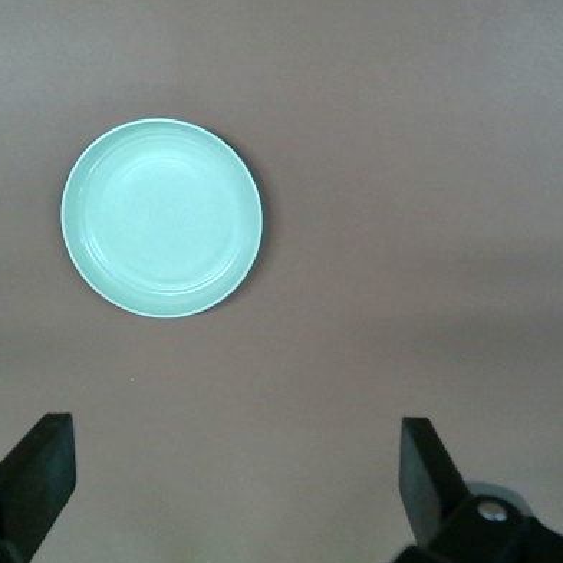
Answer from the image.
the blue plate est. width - 19.9 centimeters
